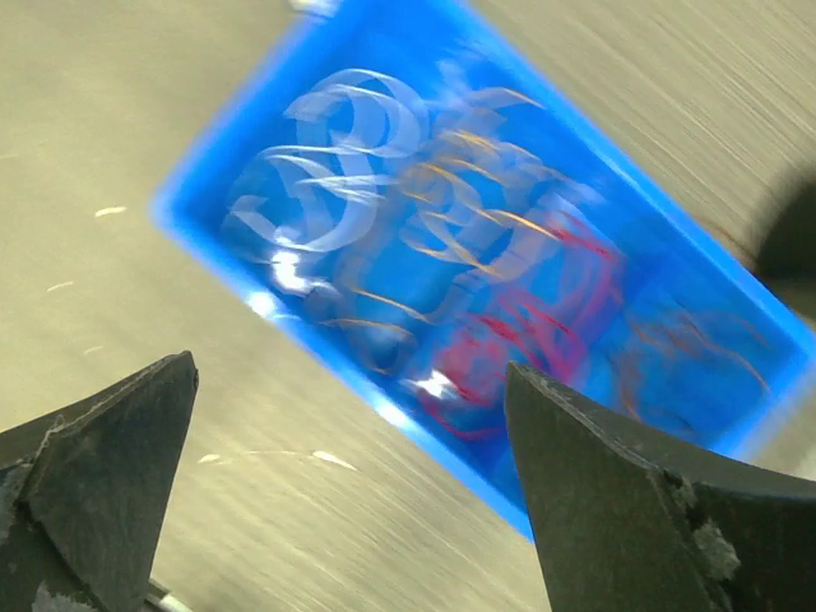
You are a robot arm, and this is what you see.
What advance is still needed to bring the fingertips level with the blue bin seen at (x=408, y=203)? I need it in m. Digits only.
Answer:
0.217
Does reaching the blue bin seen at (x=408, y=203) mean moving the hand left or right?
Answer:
right
